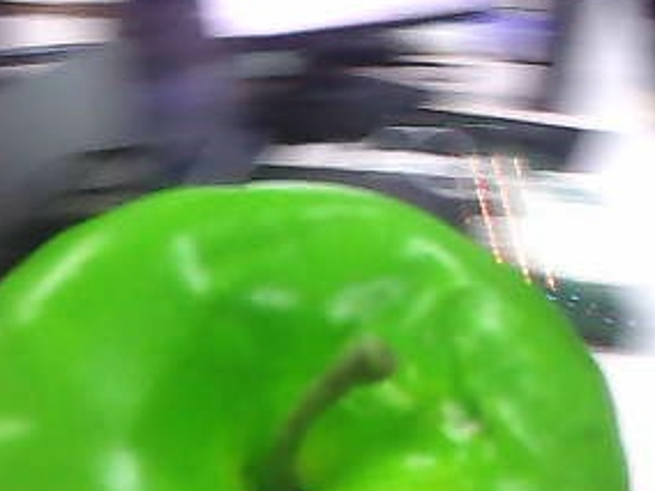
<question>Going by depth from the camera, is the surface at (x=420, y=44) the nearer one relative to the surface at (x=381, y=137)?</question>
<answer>no</answer>
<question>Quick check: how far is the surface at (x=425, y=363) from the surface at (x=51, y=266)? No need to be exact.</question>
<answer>I'd say 36 millimetres.</answer>
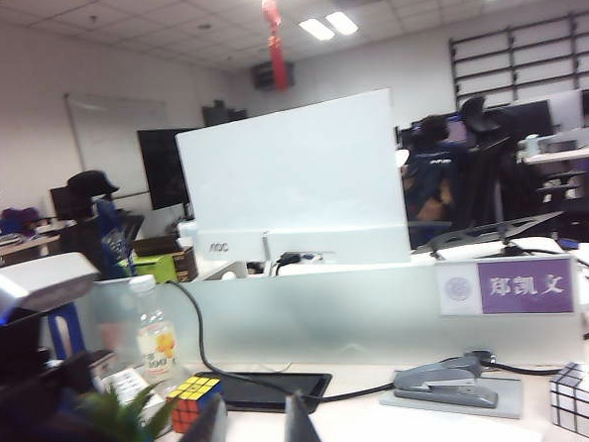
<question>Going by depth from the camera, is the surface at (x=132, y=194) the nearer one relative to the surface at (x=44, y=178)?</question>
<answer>no</answer>
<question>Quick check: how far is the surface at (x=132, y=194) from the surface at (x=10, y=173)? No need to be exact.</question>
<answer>I'd say 1362 millimetres.</answer>
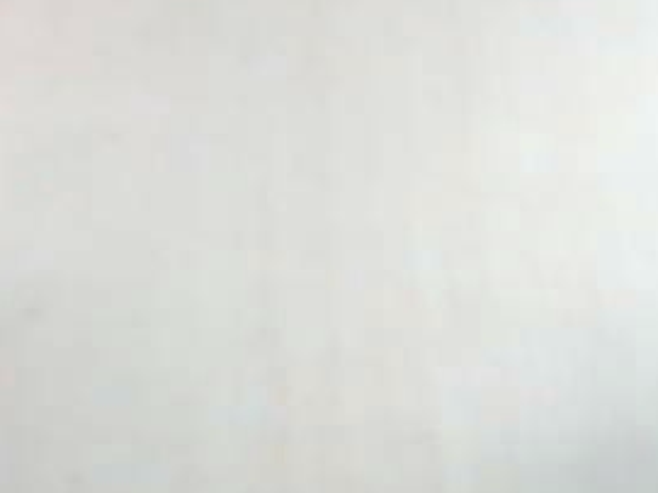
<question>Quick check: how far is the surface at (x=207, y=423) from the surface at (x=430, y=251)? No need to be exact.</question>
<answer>I'd say 41 millimetres.</answer>
